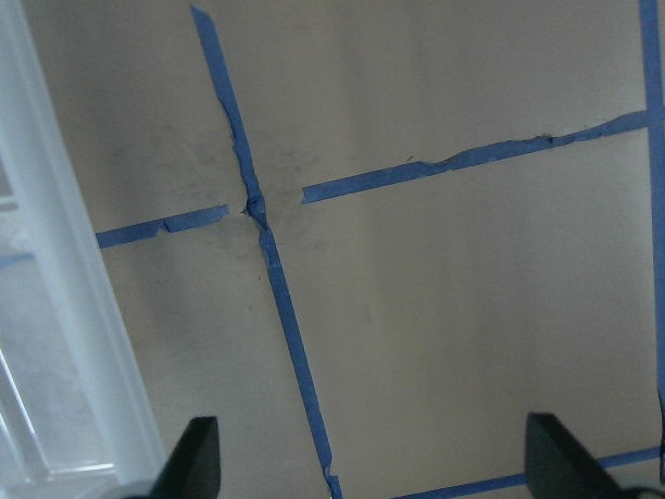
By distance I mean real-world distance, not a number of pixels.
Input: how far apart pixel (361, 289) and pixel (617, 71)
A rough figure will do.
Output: 20 cm
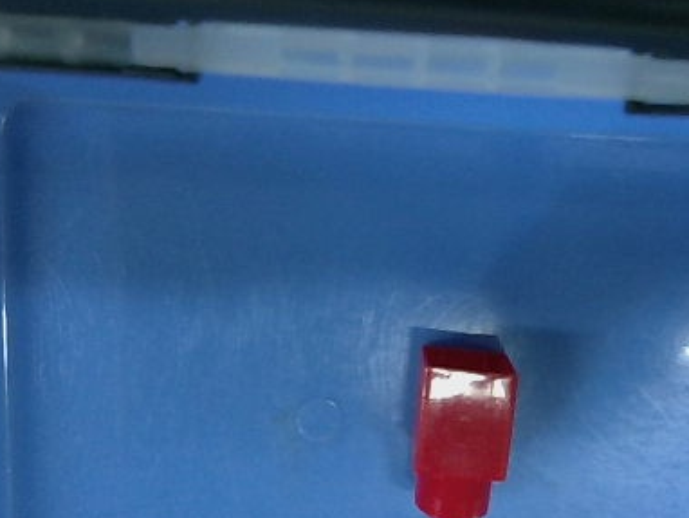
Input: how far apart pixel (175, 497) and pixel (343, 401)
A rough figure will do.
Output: 7 cm
